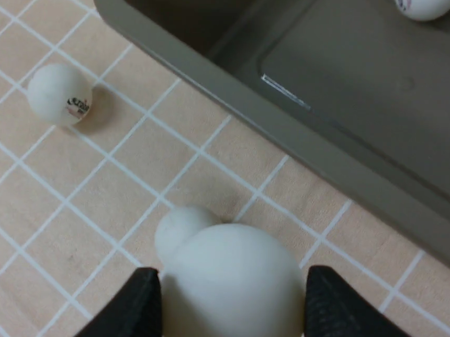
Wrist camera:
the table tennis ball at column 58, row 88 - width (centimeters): 4.0
